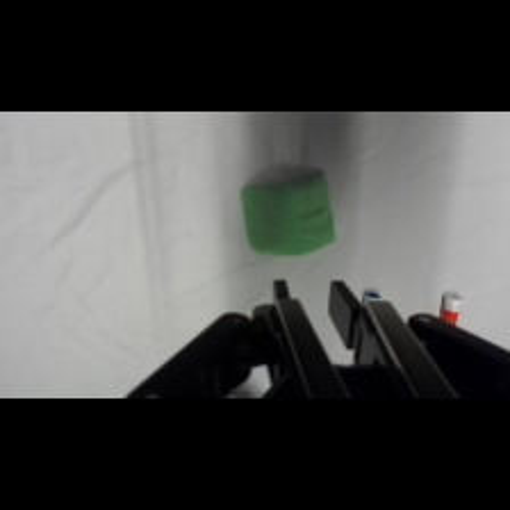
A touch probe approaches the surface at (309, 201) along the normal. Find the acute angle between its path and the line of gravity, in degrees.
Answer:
24
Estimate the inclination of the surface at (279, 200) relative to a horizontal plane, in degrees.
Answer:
15
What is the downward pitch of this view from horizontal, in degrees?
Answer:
76
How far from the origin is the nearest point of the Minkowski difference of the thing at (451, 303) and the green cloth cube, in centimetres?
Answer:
15.9
